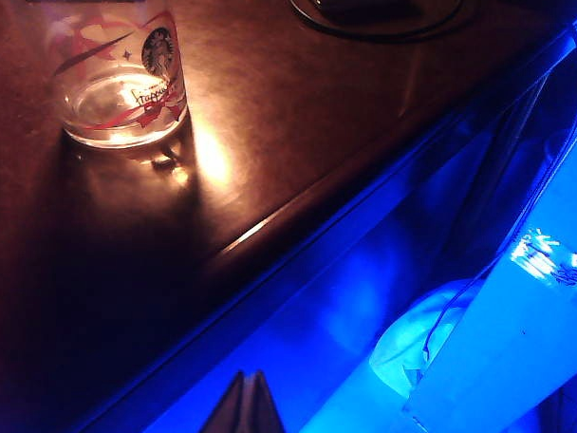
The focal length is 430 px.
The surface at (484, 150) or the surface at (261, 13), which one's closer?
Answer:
surface at (261, 13)
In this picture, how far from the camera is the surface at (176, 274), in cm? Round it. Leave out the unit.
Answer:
18
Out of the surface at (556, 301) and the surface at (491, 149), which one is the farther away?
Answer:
surface at (491, 149)
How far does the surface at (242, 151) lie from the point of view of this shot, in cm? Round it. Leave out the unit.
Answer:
24
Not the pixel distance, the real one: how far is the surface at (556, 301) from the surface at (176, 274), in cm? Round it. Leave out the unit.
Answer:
37
